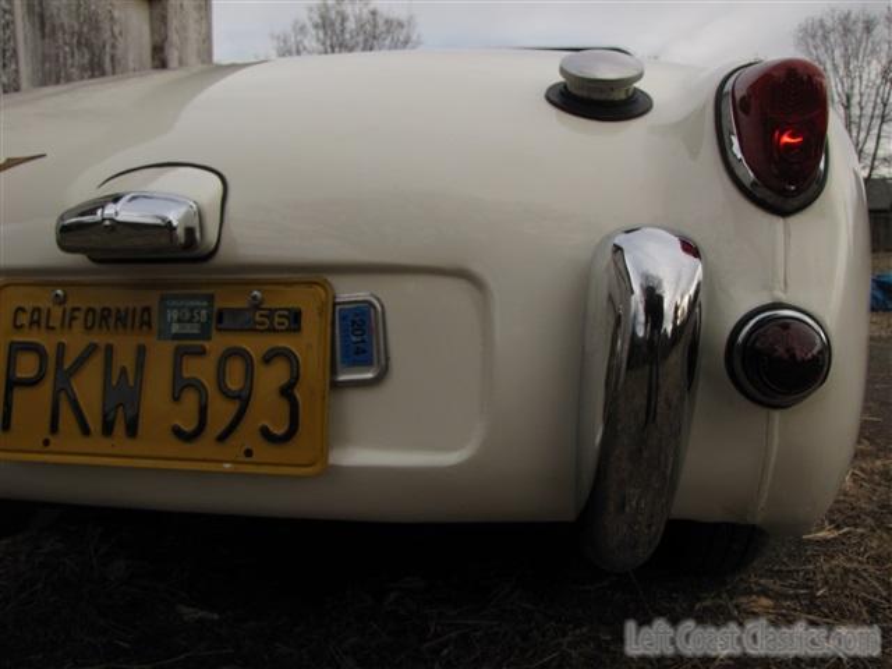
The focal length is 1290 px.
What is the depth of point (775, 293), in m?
0.964
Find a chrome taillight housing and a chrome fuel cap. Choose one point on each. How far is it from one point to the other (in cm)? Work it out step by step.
Chrome taillight housing: pixel (775, 133), depth ≈ 96.7 cm
Chrome fuel cap: pixel (601, 85), depth ≈ 102.9 cm
Gap in the image plane ≈ 13.2 cm
Depth gap = 102.9 - 96.7 = 6.2 cm
Straight-line distance = √(gap in the image plane² + depth gap²) = √(13.2² + 6.2²) = 14.6 cm
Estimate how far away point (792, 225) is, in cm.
97.4
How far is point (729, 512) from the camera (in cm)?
100.4
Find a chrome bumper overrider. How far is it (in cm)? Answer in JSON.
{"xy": [637, 389], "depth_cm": 91.9}
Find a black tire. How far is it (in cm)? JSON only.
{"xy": [708, 547], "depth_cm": 115.7}
